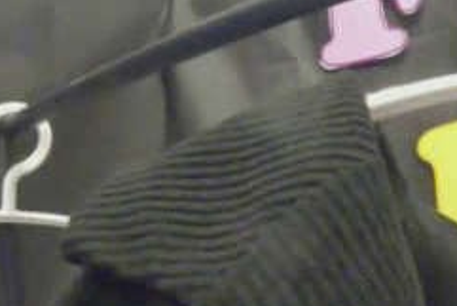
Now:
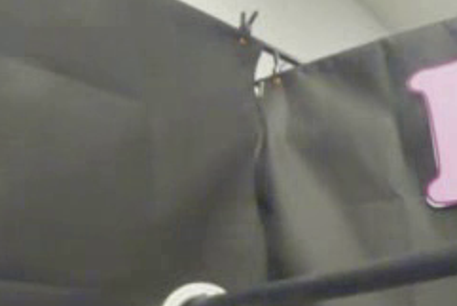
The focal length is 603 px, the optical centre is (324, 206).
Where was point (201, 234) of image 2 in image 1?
[99, 100]
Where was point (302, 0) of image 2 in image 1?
out of view
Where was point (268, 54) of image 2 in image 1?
out of view
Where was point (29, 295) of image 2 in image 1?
out of view
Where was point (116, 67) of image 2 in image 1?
out of view
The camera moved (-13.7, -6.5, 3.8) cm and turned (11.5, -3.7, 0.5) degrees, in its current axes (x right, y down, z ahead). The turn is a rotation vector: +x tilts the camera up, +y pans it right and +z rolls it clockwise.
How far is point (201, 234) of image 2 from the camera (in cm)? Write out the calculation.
Match in image 1: (99, 100)
Lens distortion: too large to triangulate
Depth ≈ 113.9 cm
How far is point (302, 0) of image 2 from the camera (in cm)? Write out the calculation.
Match in image 1: out of view, so can't triangulate
Depth ≈ 238.6 cm
